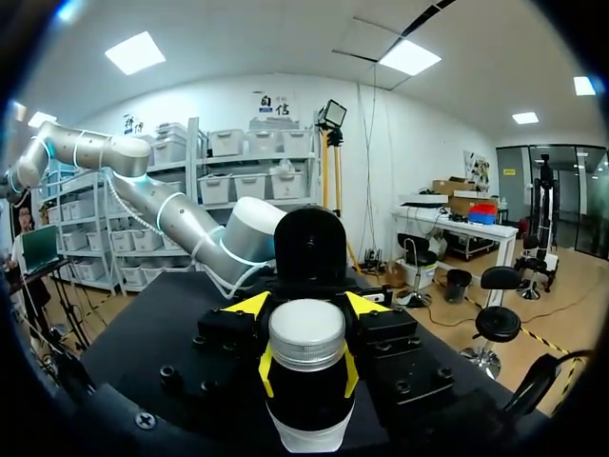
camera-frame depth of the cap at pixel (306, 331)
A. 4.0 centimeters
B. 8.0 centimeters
B
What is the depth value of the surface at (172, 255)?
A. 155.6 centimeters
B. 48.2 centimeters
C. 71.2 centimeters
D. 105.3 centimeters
A
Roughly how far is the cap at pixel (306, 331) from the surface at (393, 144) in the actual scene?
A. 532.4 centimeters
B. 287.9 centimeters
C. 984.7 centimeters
B
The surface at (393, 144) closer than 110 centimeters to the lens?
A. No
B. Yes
A
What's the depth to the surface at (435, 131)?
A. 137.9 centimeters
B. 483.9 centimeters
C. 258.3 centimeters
C
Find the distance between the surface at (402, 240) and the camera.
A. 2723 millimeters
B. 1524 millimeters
B
